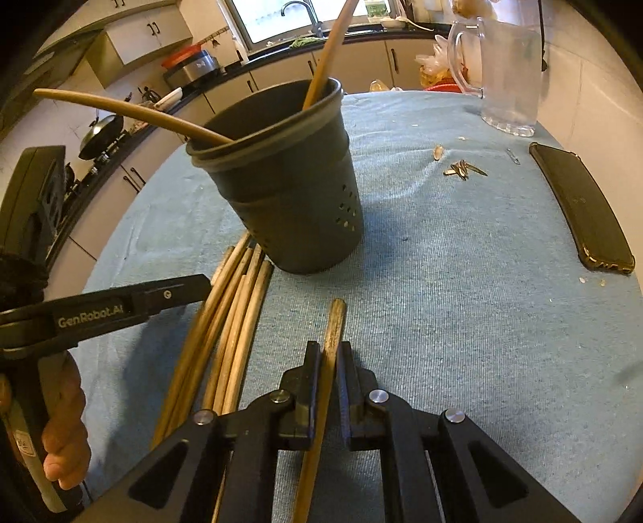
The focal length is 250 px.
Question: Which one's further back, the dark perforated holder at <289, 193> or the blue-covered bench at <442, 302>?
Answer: the blue-covered bench

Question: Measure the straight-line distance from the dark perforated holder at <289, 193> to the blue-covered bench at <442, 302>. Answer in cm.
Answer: 9.8 cm

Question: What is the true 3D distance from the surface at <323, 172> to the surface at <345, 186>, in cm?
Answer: 2.1 cm

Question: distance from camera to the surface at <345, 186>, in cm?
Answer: 12.0 cm

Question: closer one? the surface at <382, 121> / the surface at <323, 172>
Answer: the surface at <323, 172>

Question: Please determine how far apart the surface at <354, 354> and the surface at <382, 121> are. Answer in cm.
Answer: 26.6 cm

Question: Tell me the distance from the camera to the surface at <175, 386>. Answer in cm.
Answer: 13.2 cm

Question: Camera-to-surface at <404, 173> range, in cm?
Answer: 18.6 cm

